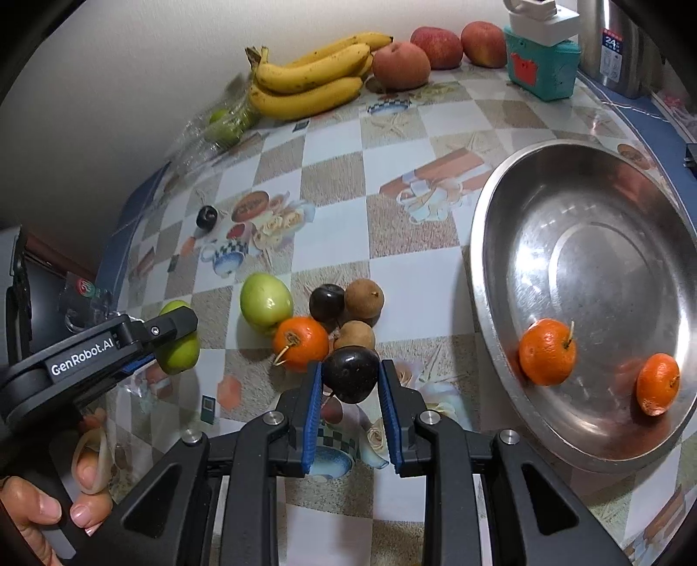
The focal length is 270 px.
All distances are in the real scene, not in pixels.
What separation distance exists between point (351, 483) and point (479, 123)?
329 millimetres

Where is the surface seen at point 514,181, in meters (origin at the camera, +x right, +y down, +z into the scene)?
(0.117, -0.083, 0.147)

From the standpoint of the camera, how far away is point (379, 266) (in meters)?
0.192

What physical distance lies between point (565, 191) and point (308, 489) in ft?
0.991

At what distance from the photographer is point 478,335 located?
15.2 cm

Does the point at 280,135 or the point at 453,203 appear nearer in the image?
the point at 453,203

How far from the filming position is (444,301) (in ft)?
0.549

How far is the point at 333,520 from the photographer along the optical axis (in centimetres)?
14.0

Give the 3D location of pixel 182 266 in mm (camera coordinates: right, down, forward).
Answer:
(-205, -41, 287)

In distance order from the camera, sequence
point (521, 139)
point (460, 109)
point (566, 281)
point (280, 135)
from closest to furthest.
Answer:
point (566, 281)
point (521, 139)
point (460, 109)
point (280, 135)

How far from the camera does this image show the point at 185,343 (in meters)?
0.152

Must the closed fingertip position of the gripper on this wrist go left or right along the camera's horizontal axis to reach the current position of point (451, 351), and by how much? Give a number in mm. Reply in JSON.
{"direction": "right", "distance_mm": 64}

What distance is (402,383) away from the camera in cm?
16.0

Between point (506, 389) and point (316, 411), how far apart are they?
92 mm

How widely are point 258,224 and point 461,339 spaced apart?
214 millimetres

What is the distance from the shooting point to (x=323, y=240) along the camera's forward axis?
0.714 ft

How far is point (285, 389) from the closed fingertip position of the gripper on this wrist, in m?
0.080

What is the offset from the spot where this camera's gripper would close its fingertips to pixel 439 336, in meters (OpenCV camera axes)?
(0.058, -0.013, 0.032)

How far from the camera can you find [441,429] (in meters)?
0.069

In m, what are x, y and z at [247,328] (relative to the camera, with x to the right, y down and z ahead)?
(-0.086, 0.025, 0.217)

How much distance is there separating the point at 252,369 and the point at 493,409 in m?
0.179

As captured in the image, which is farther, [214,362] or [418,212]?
[214,362]

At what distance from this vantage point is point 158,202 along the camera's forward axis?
0.396m

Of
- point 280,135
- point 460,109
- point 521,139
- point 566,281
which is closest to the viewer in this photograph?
point 566,281

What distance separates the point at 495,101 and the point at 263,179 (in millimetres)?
286

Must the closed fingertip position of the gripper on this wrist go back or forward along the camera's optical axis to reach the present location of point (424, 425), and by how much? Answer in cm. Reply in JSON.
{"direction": "back", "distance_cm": 5.8}

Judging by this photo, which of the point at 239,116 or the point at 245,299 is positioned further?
the point at 239,116
